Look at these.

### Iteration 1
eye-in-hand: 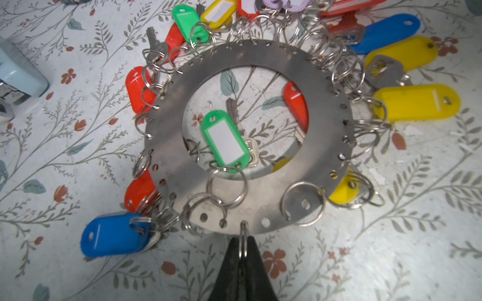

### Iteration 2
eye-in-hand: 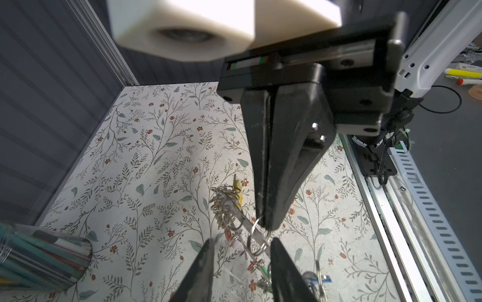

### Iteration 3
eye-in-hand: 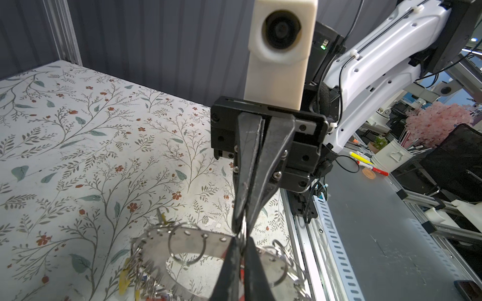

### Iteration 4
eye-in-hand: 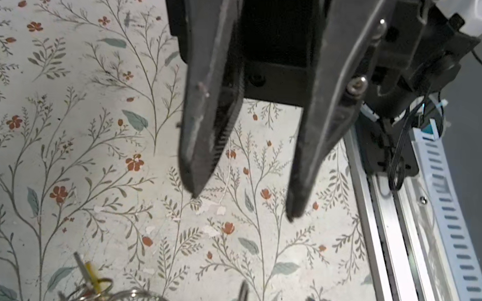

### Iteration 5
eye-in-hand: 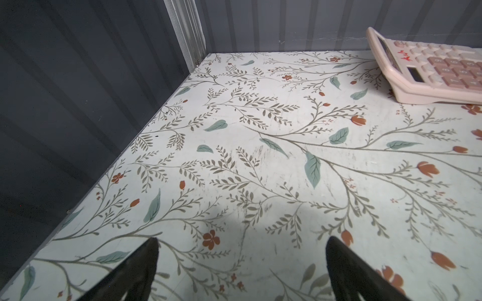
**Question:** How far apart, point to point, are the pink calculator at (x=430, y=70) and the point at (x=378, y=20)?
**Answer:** 16.4 centimetres

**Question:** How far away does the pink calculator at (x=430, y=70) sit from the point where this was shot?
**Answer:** 19.7 centimetres

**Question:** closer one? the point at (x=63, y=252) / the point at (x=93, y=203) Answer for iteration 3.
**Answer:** the point at (x=63, y=252)

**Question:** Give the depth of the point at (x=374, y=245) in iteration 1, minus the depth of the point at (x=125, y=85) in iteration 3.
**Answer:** -45.5 centimetres

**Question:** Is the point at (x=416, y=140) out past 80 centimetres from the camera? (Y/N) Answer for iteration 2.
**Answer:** N

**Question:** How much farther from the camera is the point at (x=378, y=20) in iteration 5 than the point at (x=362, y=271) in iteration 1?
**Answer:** 21.0 centimetres

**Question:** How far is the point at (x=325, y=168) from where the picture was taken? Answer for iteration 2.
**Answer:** 39.8 centimetres

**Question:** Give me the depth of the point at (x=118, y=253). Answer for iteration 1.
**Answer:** 10.3 centimetres

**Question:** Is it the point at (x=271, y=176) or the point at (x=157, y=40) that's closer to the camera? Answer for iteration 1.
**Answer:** the point at (x=271, y=176)

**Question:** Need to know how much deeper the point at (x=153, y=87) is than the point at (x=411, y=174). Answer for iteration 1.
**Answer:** 4.4 centimetres

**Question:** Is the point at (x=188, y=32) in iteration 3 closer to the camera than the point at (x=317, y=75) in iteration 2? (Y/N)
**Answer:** N

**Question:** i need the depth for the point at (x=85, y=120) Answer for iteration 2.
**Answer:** 51.7 centimetres

